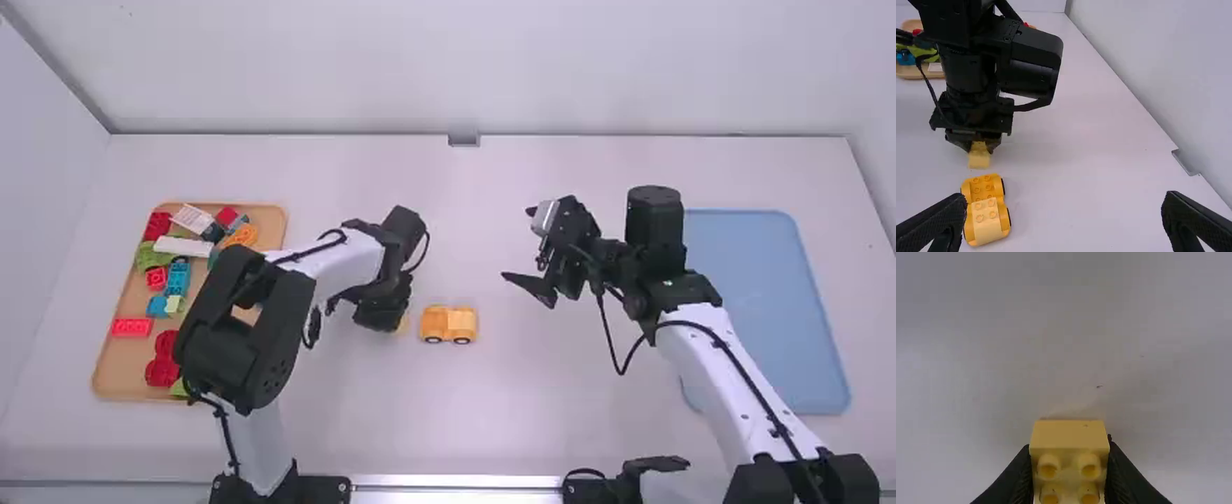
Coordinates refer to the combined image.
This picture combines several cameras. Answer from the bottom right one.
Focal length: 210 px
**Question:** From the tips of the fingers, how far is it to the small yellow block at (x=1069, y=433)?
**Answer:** Approx. 0.5 in.

